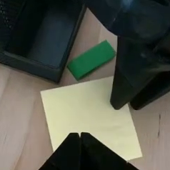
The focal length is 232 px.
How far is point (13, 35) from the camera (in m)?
0.217
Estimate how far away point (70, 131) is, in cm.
22.1
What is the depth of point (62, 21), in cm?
24.8
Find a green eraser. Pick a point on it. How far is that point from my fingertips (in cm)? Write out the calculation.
Where the fingertips would meet: pixel (79, 144), depth ≈ 11.0 cm
Green eraser: pixel (91, 58), depth ≈ 23.5 cm
Forward = object depth - fingertip depth = 23.5 - 11.0 = 12.5 cm
Right of the fingertips ≈ 2.3 cm
Down from the fingertips ≈ -6.5 cm
Total distance = √(forward² + right² + down²) = √(12.5² + 2.3² + (-6.5)²) = 14.3 cm
